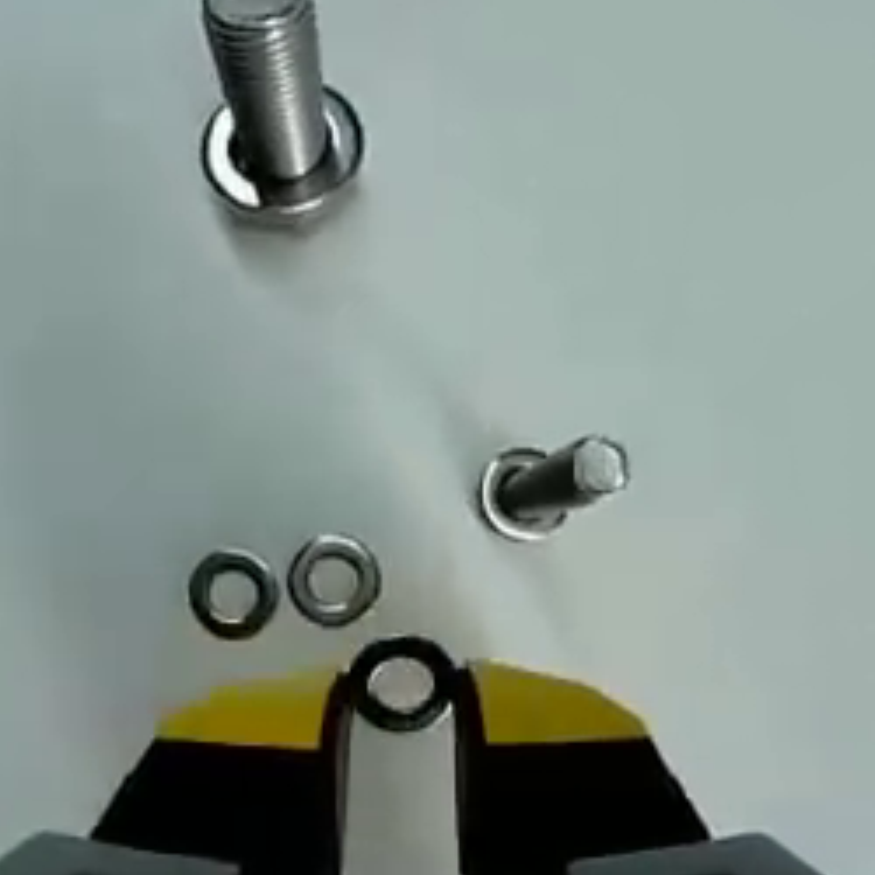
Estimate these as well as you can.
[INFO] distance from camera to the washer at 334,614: 15.2 cm
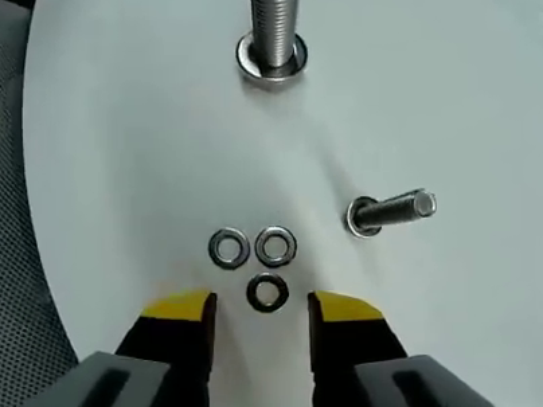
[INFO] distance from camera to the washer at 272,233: 13.2 cm
